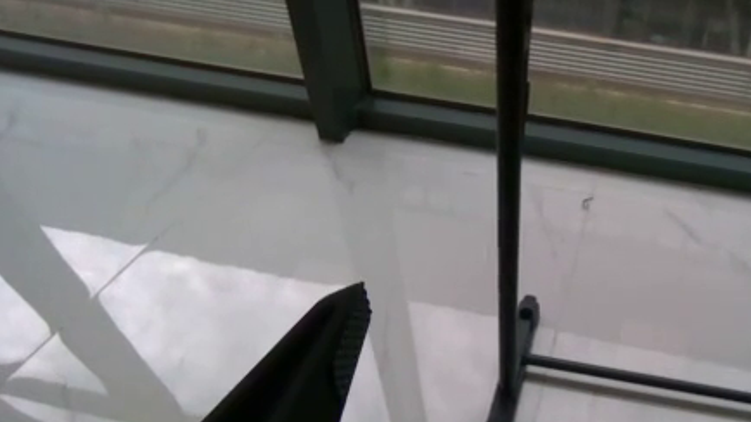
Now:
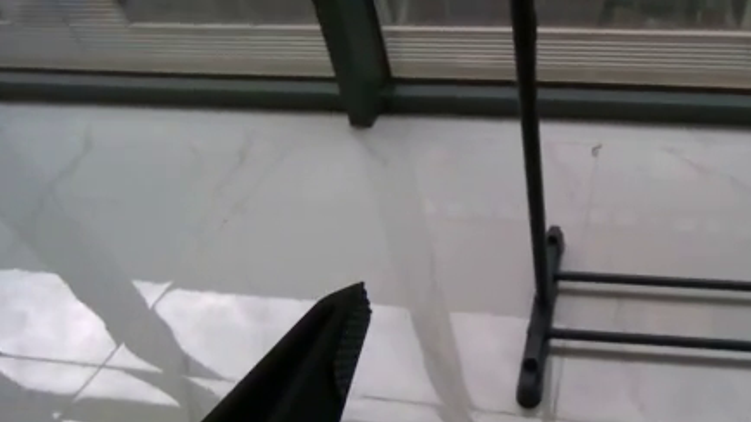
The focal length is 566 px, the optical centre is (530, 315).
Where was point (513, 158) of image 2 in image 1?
[491, 204]
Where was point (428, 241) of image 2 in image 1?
[385, 293]
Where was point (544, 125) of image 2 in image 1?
[529, 167]
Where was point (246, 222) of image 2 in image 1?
[179, 244]
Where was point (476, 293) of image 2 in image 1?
[432, 367]
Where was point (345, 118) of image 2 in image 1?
[312, 129]
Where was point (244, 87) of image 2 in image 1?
[204, 78]
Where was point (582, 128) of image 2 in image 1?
[573, 174]
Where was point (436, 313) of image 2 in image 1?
[382, 389]
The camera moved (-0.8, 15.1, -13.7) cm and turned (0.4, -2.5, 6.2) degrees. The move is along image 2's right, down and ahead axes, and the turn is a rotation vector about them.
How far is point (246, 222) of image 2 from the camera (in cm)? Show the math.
In image 1: (179, 244)
Lens distortion: small
Without the rotation = (179, 244) rotated by (-0.4, 2.5, -6.2) degrees = (207, 286)
Shift in y = 286 − 222 = 64 px
Pixels from centre = 286 − 315 = -29 px
Depth = (focal length × move down − pixels from centre × move ahead) ÷ shift = (566 × 15.1 − (-29) × (-13.7)) ÷ 64 = (8546.6 − 397.3) ÷ 64 = 8149.3 ÷ 64 = 127.3 cm
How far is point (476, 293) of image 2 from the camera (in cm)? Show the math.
In image 1: (432, 367)
Lens distortion: small
Without the rotation = (432, 367) rotated by (-0.4, 2.5, -6.2) degrees = (464, 380)
Shift in y = 380 − 293 = 87 px
Pixels from centre = 380 − 315 = 65 px
Depth = (focal length × move down − pixels from centre × move ahead) ÷ shift = (566 × 15.1 − 65 × (-13.7)) ÷ 87 = (8546.6 − (-890.5)) ÷ 87 = 9437.1 ÷ 87 = 108.5 cm
